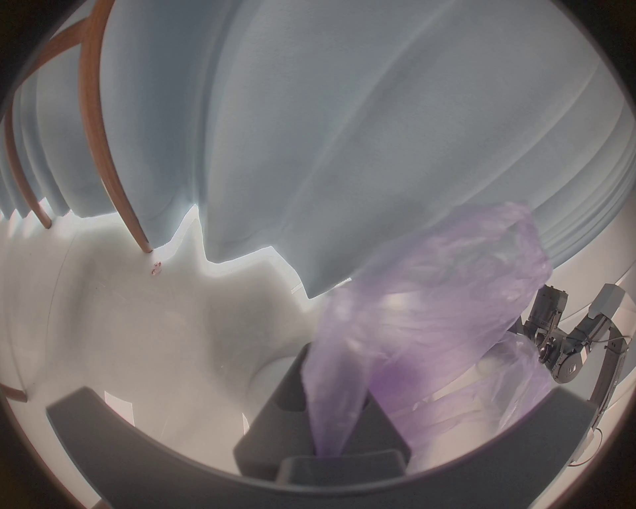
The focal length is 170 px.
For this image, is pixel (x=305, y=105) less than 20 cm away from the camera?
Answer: Yes
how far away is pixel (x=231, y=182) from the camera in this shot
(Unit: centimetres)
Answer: 16.5 cm from the camera.
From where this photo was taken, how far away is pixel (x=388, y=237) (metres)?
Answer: Maybe 0.209 m.
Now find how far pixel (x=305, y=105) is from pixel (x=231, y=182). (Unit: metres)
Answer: 0.108 m or so.
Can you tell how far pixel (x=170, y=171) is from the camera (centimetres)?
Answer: Close to 19.7 cm.
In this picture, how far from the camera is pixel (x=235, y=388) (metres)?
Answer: 0.242 m, roughly.
